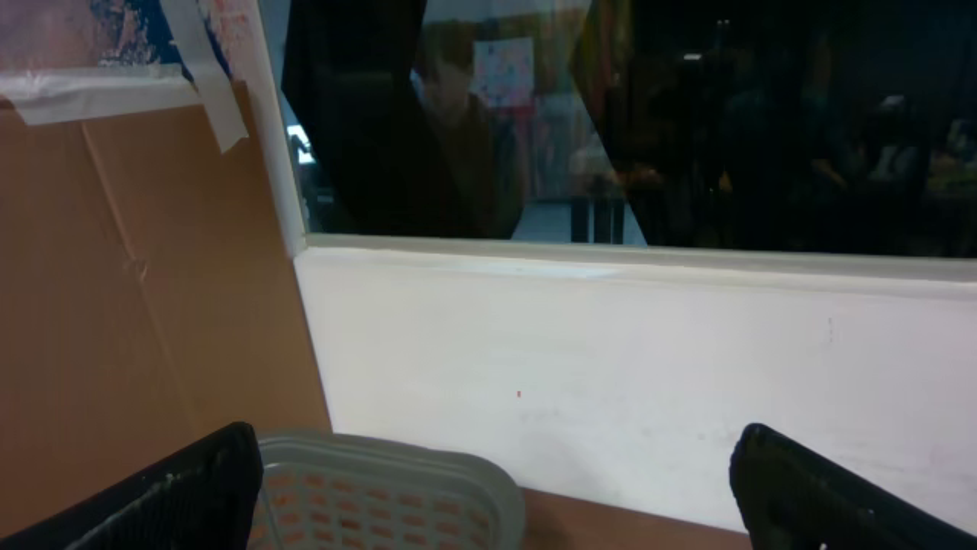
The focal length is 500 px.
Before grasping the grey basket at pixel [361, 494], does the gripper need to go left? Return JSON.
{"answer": true}

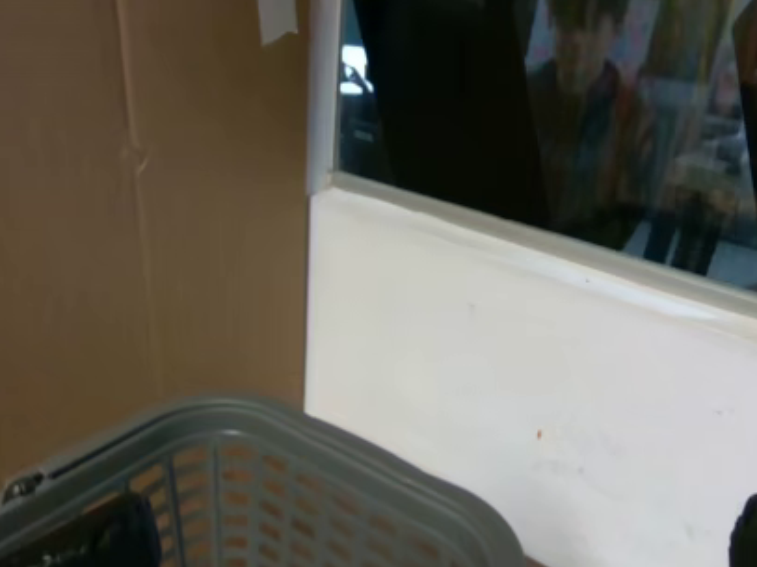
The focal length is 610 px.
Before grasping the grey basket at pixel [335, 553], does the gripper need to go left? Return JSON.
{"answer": true}

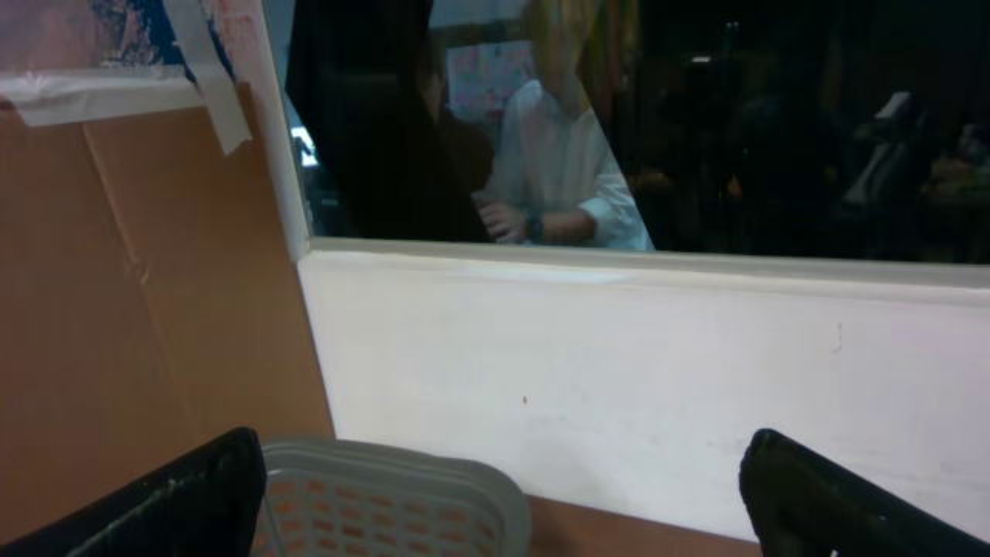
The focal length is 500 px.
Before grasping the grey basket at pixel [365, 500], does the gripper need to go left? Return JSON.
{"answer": true}

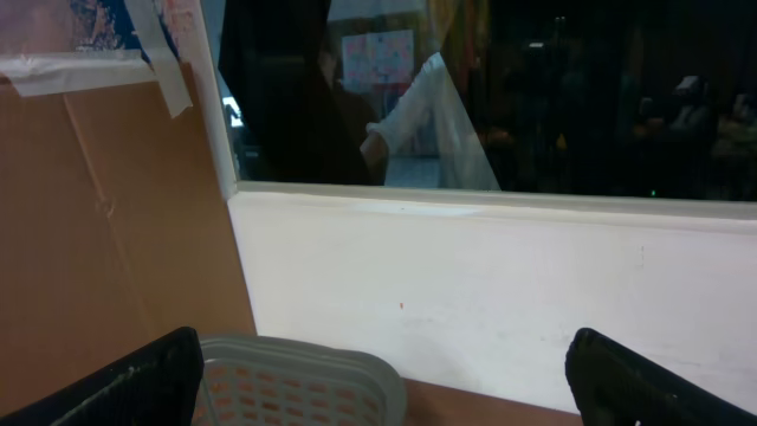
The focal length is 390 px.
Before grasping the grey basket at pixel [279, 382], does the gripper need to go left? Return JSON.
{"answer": true}

